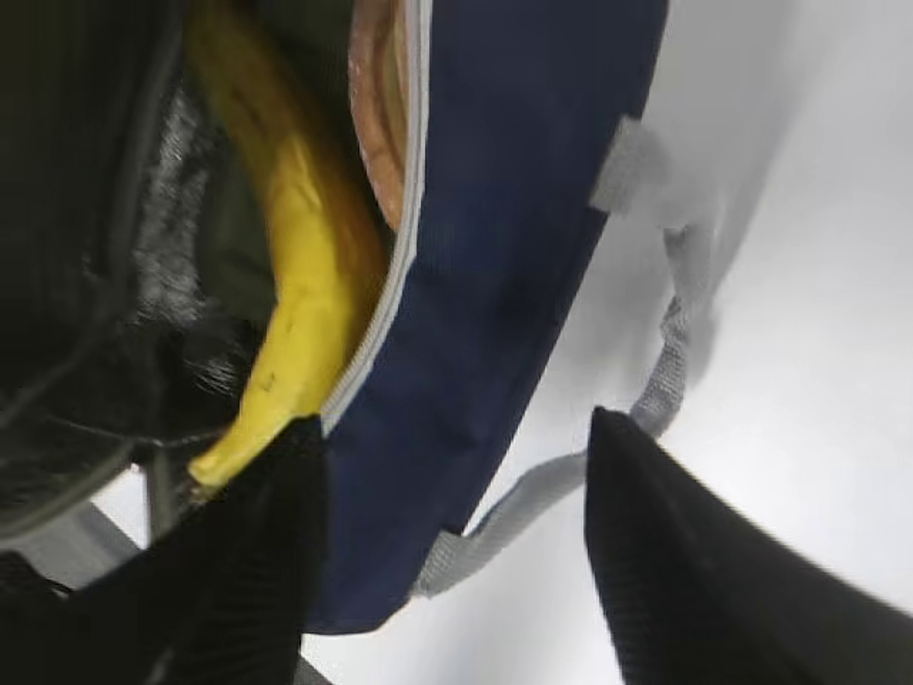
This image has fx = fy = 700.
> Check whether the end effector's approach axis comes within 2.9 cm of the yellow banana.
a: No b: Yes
a
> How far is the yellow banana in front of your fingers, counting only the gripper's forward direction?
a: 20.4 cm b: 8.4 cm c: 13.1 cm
c
